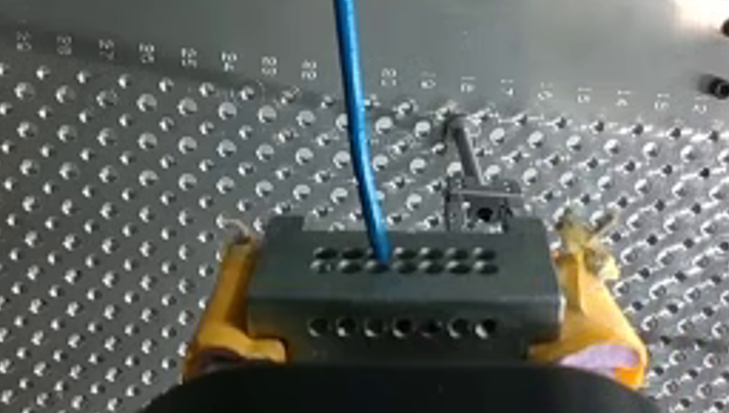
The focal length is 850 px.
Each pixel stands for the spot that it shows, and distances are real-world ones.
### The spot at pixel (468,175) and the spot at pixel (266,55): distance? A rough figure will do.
5 inches

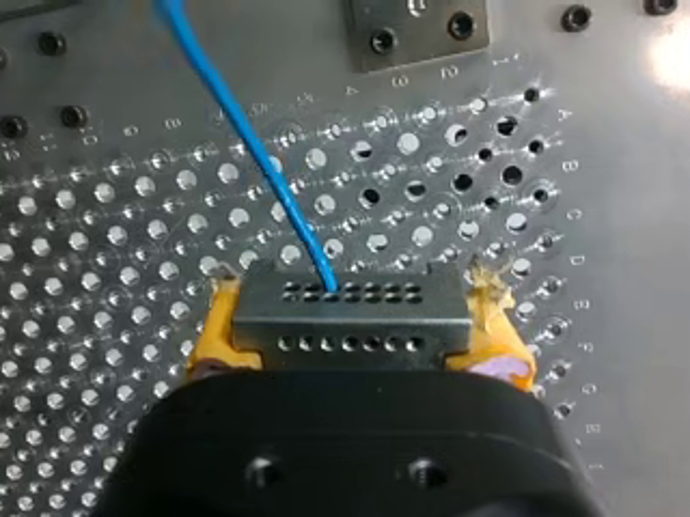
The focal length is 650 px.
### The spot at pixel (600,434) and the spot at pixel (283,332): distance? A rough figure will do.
10 inches

